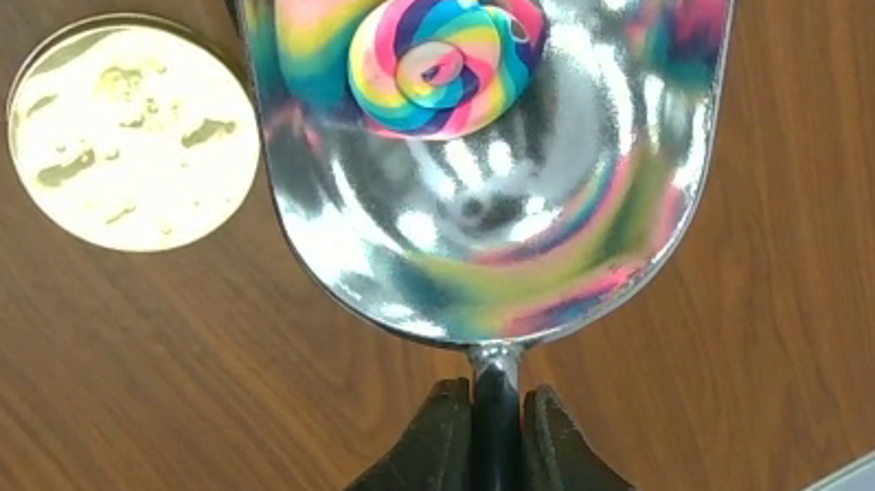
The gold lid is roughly 0.08m across.
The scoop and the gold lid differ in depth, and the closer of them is the scoop.
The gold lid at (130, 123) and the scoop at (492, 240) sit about 0.23m from each other.
